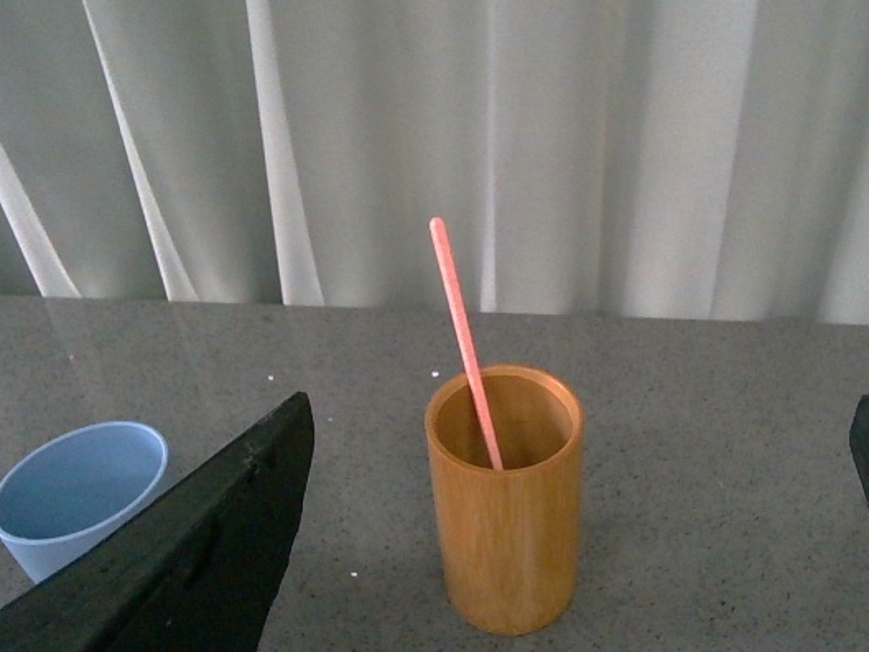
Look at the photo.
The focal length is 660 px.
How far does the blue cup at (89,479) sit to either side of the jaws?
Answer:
Something like 253 mm to the left.
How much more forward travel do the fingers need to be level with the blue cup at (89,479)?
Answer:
184 mm along the approach axis.
